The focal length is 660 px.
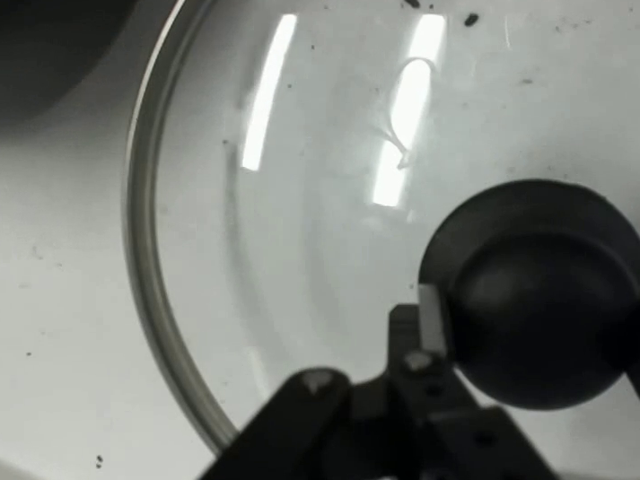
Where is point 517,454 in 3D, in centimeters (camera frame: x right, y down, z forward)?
(2.8, 3.0, 9.0)

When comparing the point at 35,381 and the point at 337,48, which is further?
the point at 35,381

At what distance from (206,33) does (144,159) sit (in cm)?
5.5

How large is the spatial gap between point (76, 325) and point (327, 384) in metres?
0.223

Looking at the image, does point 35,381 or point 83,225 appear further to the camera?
point 35,381

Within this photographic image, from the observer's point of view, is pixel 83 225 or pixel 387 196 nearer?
pixel 387 196

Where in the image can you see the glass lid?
(322,254)

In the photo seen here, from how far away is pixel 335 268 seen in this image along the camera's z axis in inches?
10.26

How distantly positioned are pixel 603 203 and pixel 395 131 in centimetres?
9.0

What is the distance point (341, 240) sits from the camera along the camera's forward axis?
25.6 centimetres

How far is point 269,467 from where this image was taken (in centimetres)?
9.7

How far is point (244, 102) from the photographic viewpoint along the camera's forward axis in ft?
0.824

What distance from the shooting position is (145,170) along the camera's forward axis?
0.228 meters

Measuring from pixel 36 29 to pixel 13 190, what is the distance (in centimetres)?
11.2

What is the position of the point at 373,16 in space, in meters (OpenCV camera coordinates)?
(0.019, -0.076, 0.226)

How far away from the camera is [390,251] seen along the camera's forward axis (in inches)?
9.88

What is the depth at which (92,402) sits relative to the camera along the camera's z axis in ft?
1.058

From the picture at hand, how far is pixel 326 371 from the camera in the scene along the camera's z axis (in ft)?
0.389
